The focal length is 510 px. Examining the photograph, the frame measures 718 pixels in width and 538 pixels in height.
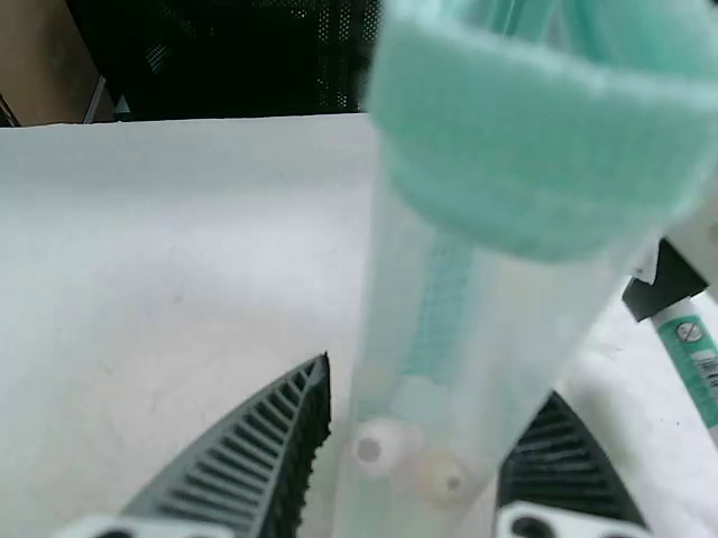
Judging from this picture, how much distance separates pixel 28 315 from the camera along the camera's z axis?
28.4 cm

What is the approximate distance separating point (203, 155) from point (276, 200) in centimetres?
7.8

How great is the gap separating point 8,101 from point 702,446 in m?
1.09

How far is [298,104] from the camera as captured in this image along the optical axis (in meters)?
0.52

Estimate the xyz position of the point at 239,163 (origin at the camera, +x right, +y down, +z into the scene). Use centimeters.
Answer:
(-9.3, -8.1, 38.9)

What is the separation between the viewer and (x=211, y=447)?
0.10 metres

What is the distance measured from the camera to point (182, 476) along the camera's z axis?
8.9 cm

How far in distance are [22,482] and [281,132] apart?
0.977 feet

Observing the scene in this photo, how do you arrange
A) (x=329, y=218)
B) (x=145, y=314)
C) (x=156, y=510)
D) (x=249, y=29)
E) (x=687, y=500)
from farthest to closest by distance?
(x=249, y=29) → (x=329, y=218) → (x=145, y=314) → (x=687, y=500) → (x=156, y=510)

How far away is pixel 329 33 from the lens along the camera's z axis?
18.22 inches

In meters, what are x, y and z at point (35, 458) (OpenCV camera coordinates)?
(-0.148, 0.087, 0.230)

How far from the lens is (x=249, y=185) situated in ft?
1.22

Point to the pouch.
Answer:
(449, 304)

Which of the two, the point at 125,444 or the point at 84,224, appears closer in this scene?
the point at 125,444

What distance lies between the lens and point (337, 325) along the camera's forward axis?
11.42 inches

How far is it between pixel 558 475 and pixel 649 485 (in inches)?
7.52

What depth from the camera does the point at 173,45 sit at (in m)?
0.47

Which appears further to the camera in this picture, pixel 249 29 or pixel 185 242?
pixel 249 29
